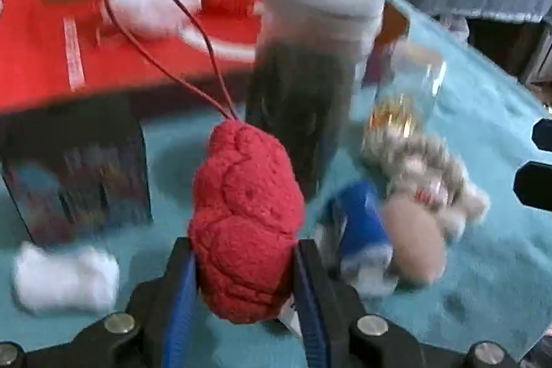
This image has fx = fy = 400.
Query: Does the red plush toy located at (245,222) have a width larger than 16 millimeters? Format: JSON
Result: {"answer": true}
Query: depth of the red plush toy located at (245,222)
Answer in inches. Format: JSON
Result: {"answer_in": 4.4}
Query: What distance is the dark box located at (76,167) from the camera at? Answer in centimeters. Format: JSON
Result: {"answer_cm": 15.5}
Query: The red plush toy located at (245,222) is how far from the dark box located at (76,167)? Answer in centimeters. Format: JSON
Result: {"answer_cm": 8.4}
